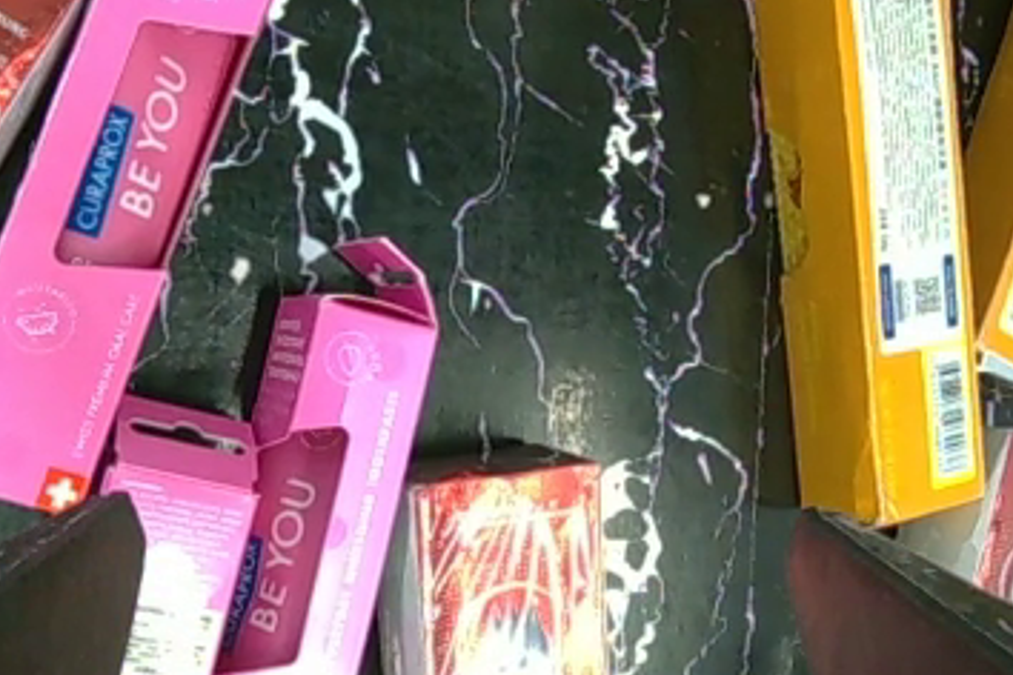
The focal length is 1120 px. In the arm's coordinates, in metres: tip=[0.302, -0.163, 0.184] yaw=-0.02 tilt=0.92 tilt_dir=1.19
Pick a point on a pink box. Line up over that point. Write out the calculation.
Pink box: pixel (344, 381)
Where the gripper would land: (225, 449)
Offset right in the picture ≈ 0.027 m
Offset up in the picture ≈ 0.018 m
Picture right, in the arm's axes = (cos(yaw), sin(yaw)) = (cos(-0.02), sin(-0.02)) = (1.000, -0.020)
Picture up, in the arm's axes = (-sin(yaw), cos(yaw)) = (0.020, 1.000)
Move = offset right * picture right + offset up * picture up = 0.027 * (1.000, -0.020) + 0.018 * (0.020, 1.000) = (0.027, 0.017) m
Goal = tip + move = (0.302, -0.163) + (0.027, 0.017) = (0.329, -0.146) m
Length of the move = sqrt(0.027^2 + 0.017^2) = 0.032 m
Lined up before moving (within 0.02 m)? 0.032 >= 0.02, so no
